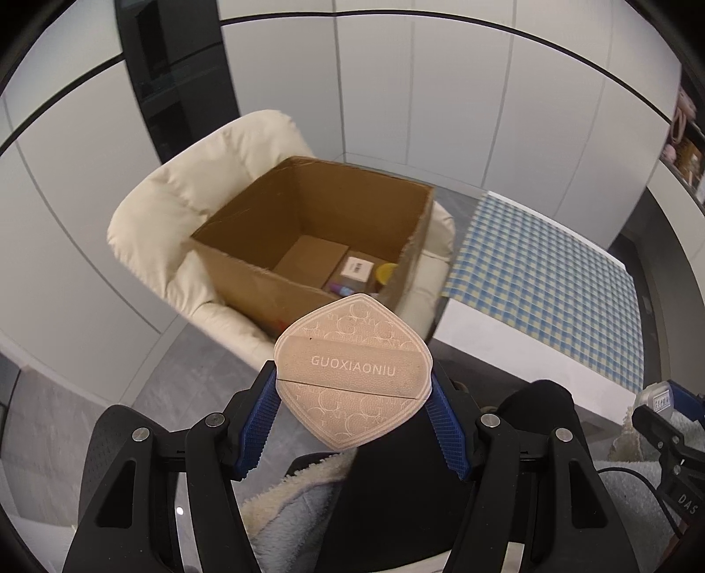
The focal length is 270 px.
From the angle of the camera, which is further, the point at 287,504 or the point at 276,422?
the point at 276,422

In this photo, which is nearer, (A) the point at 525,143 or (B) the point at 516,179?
(A) the point at 525,143

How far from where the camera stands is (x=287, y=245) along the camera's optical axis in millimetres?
614

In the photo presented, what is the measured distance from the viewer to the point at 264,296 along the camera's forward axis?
361 millimetres

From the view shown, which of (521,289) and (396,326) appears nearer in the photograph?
(396,326)

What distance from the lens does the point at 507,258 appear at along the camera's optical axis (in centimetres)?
54.5

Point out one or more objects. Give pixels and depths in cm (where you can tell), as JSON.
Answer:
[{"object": "dark panel", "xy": [167, 74]}, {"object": "tan diamond-shaped case", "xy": [352, 373], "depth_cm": 10.6}, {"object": "cream armchair", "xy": [193, 189], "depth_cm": 44.4}, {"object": "open cardboard box", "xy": [247, 269], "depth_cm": 32.0}]

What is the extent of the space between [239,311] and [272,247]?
16.5 cm

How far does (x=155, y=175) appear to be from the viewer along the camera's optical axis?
1.242 ft

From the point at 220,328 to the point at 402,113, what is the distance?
1425 millimetres

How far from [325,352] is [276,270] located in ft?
1.69

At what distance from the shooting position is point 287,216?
57.0 cm

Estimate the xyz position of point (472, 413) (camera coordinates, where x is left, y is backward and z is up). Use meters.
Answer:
(-0.041, -0.080, -0.039)

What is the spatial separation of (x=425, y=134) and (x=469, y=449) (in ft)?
5.13

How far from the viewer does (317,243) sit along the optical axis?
24.92 inches

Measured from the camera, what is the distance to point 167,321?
2.978 feet

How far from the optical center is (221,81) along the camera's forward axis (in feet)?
2.13

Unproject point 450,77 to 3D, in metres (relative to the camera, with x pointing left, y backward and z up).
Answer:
(-0.483, -0.921, 1.071)
